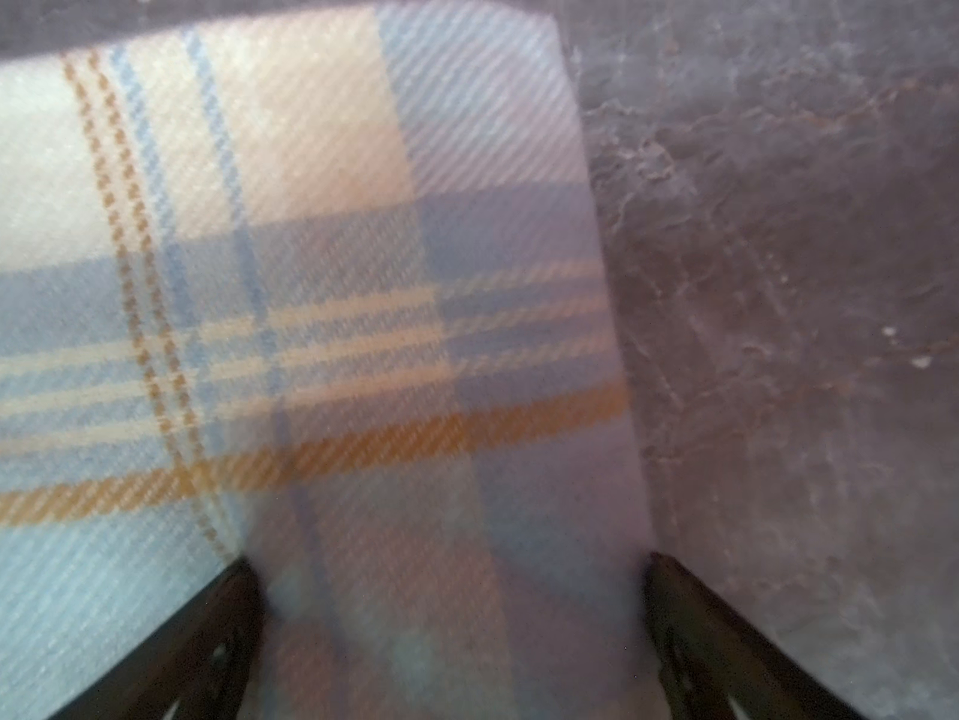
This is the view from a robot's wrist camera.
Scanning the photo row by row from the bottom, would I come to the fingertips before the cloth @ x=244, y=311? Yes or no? Yes
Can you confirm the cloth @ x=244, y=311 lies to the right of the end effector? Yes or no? No
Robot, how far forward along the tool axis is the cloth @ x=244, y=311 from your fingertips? 21 millimeters
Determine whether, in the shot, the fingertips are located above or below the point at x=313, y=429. Below
